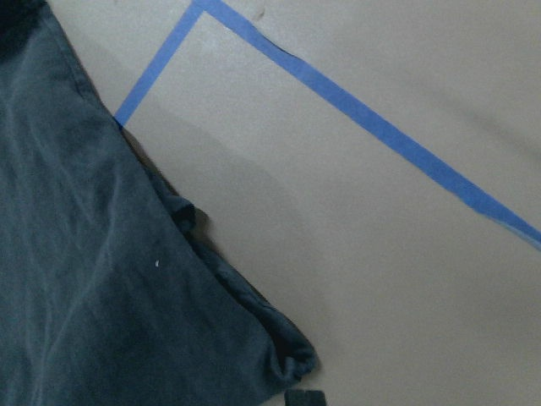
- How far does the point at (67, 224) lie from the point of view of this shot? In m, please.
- 0.224 metres, roughly.
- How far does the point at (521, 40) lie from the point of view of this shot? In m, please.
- 0.183 metres, roughly.
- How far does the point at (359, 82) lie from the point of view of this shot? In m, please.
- 0.203 metres, roughly.
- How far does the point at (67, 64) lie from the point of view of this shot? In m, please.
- 0.244 metres, roughly.
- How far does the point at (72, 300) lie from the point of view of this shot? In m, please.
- 0.220 metres, roughly.
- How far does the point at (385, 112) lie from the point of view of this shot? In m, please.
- 0.199 metres, roughly.
